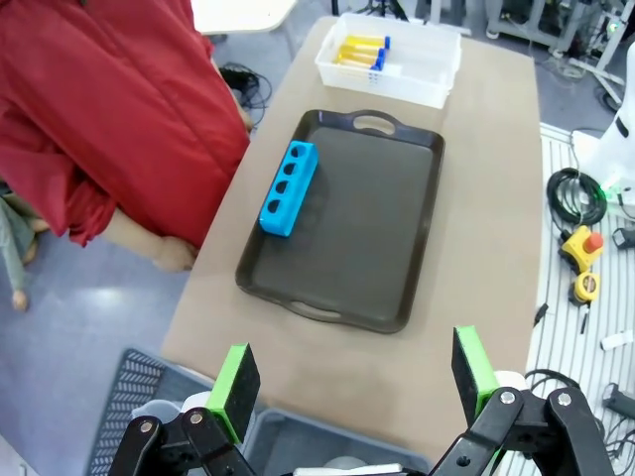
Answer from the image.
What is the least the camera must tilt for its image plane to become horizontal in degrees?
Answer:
24°
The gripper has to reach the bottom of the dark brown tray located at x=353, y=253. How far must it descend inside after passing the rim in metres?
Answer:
0.024 m
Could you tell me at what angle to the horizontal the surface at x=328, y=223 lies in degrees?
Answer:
0°
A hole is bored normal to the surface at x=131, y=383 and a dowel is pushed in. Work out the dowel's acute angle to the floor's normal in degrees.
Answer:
88°
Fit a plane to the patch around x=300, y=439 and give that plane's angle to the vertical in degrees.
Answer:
89°
